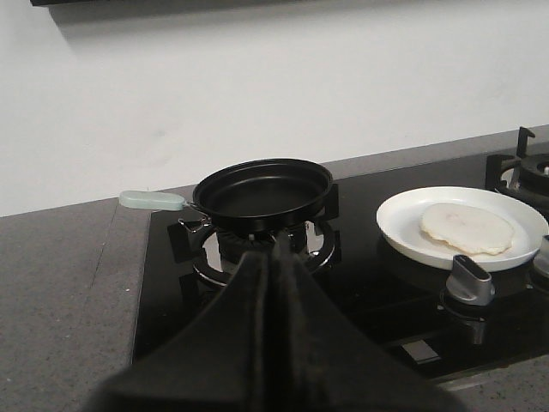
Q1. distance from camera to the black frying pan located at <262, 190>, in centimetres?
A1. 55.3 centimetres.

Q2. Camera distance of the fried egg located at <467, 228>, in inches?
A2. 19.1 inches from the camera.

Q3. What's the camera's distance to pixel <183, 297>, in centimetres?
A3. The depth is 45.3 centimetres.

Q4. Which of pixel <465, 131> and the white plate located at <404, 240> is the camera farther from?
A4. Looks like pixel <465, 131>.

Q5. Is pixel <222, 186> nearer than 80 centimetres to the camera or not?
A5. Yes.

